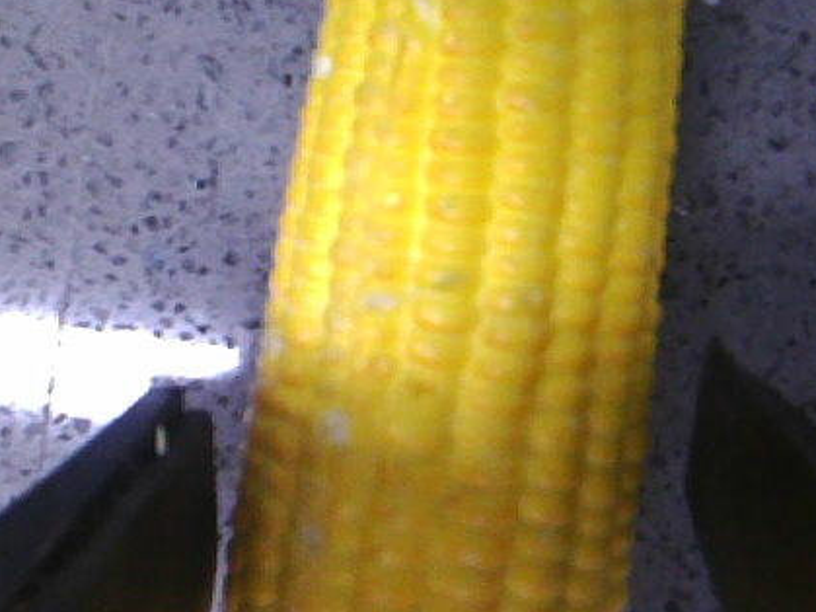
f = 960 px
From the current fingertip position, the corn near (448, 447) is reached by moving 0.1cm left, 0.6cm up and 0.8cm back.
